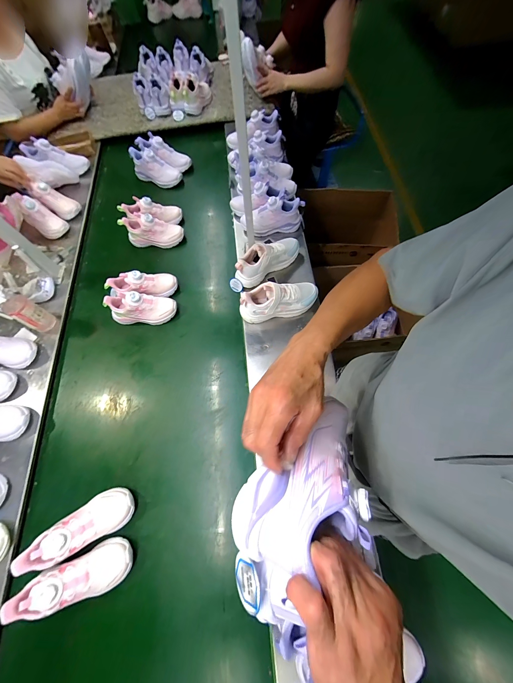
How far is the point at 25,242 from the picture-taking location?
2.375ft

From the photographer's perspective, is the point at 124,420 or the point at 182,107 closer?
the point at 124,420

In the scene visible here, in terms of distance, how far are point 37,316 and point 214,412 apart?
0.58 meters

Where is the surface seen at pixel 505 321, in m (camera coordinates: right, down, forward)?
(0.210, -0.017, 0.210)

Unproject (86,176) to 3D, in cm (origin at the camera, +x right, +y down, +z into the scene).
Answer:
(-72.5, -70.3, 106.7)

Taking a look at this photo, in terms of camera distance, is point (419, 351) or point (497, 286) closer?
point (497, 286)

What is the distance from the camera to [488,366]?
0.716 ft

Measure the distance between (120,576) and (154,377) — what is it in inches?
17.76

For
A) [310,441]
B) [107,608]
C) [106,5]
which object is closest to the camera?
[310,441]

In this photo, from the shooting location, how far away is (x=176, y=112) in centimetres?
117.5

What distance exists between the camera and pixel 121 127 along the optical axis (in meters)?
1.20

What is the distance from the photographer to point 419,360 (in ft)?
0.98

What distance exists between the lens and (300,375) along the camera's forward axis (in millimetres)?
265

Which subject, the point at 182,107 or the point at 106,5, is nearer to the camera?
the point at 182,107

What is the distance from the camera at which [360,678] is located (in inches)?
7.05

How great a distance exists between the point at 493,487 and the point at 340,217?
1.48 m

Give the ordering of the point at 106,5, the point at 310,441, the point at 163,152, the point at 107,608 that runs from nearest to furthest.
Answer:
1. the point at 310,441
2. the point at 107,608
3. the point at 163,152
4. the point at 106,5

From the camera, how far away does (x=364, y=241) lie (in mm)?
1545

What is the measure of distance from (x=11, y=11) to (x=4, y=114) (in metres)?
0.48

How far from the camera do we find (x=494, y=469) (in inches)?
7.81

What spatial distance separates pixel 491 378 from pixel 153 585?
0.73 metres

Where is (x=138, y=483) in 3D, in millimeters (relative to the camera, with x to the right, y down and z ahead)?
(-299, 362, 636)

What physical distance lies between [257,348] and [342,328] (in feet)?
1.41
